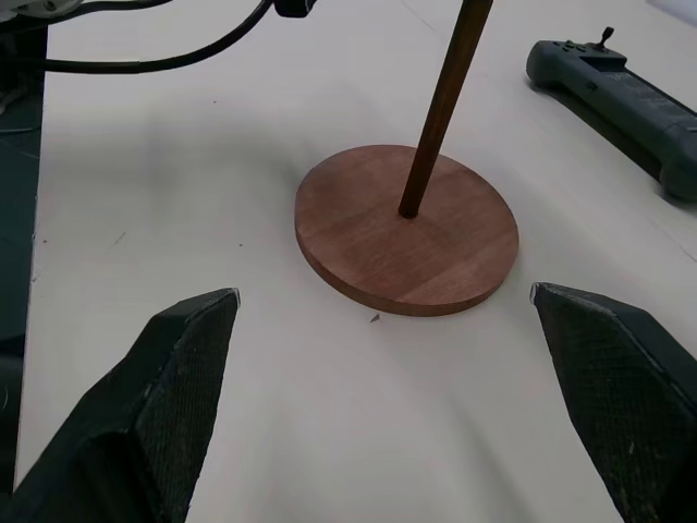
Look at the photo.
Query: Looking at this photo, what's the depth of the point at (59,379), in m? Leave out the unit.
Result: 0.190
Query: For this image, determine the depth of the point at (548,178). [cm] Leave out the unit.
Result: 32.5
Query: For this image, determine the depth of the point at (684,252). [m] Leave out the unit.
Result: 0.288
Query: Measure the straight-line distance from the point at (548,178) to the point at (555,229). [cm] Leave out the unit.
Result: 5.7
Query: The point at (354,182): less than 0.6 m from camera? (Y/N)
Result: Y
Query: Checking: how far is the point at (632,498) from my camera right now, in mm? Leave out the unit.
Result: 68
